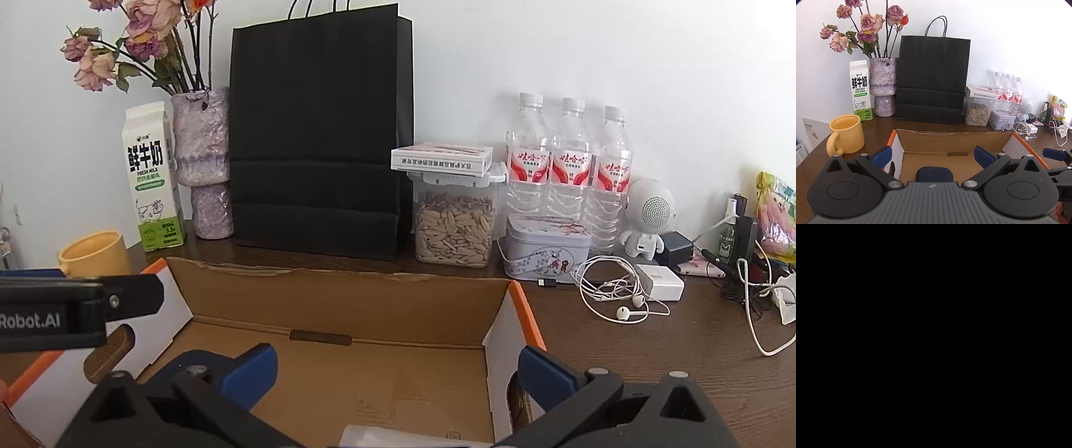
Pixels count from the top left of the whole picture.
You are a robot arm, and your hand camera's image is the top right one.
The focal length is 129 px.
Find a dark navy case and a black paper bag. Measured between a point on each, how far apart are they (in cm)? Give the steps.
Dark navy case: at (934, 174), depth ≈ 22.6 cm
Black paper bag: at (932, 79), depth ≈ 44.5 cm
Offset across the image ≈ 23.8 cm
Depth offset = 44.5 − 22.6 = 21.9 cm
Straight-line distance = √(offset across the image² + depth offset²) = √(23.8² + 21.9²) = 32.3 cm
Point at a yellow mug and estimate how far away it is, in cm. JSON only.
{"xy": [846, 134], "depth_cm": 25.9}
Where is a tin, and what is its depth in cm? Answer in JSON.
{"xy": [1002, 120], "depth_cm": 46.5}
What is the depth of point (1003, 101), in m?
0.522
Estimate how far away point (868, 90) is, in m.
0.430
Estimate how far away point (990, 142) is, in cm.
32.4
